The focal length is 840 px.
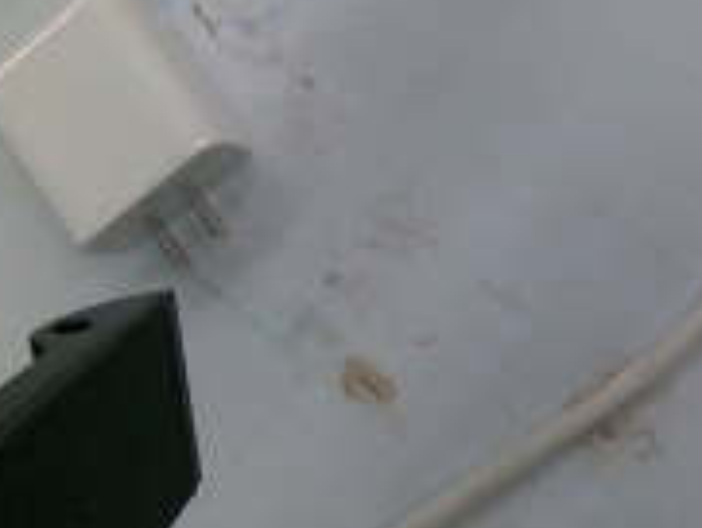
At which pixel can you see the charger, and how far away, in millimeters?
(106, 114), 222 millimeters

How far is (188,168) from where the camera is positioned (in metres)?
0.219

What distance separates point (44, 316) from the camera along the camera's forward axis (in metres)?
0.256

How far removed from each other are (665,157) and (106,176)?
13.8cm

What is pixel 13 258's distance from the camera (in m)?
0.259

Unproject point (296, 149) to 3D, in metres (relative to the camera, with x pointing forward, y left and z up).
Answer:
(0.234, 0.013, 0.030)

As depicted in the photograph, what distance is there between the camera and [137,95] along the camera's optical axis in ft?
0.721

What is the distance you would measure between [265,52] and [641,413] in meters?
0.138

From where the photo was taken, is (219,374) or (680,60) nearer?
(680,60)

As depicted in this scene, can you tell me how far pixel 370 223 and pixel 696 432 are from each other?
101 mm

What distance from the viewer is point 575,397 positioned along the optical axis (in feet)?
0.695

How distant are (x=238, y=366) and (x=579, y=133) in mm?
111

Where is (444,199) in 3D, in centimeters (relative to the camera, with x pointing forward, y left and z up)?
(22.2, -2.5, 1.7)

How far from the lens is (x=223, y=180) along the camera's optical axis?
24.0 centimetres

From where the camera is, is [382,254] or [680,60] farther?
[382,254]

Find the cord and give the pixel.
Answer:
(700,328)

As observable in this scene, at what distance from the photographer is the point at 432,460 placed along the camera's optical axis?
0.732ft

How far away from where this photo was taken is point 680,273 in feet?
0.668
